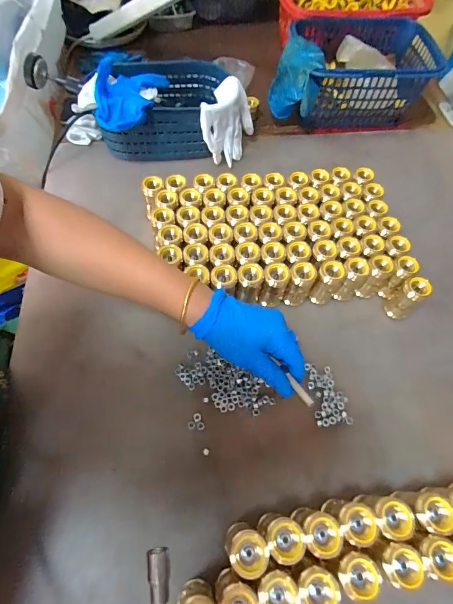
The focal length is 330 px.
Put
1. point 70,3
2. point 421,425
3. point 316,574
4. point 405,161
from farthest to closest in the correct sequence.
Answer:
point 70,3
point 405,161
point 421,425
point 316,574

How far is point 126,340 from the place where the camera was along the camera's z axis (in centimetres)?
40.4

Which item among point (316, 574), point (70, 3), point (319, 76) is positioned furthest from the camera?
point (70, 3)

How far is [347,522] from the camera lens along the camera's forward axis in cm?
29.4

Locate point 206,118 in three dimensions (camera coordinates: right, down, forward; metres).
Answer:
(-0.030, -0.277, 0.504)

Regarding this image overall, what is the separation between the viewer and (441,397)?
0.398 metres

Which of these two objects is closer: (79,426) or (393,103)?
(79,426)

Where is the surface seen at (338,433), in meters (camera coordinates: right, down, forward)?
(0.124, 0.145, 0.371)

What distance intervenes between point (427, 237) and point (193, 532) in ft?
1.638

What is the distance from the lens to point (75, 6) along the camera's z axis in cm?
65.7

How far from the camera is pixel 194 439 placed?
0.365m

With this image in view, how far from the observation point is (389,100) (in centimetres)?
57.2

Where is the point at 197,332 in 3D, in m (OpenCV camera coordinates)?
(-0.028, 0.030, 0.326)

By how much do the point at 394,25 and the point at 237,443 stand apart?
0.758 meters

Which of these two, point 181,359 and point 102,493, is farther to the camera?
point 181,359

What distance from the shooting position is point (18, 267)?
920mm

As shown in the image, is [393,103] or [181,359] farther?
[393,103]

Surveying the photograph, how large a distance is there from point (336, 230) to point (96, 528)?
16.99 inches

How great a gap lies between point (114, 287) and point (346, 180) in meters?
0.357

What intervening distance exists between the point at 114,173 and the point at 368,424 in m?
0.536

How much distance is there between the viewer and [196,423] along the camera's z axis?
36.5 cm

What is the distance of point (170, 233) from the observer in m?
0.431

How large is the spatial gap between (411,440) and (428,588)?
131mm
